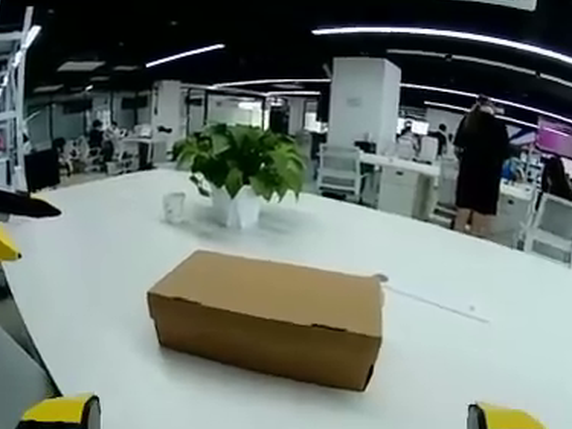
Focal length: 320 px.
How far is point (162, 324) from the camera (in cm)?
41.3
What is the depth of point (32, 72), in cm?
400.5
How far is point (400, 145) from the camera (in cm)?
518.2
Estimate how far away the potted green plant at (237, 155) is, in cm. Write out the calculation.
Physical span ≈ 25.6 cm
Edges: (216, 123), (268, 201)
Span in the image = √((268 - 216)² + (201 - 123)²) = 94 px
Depth = focal length × physical span / span in the image = 320 × 25.6 / 94 = 87.1 cm
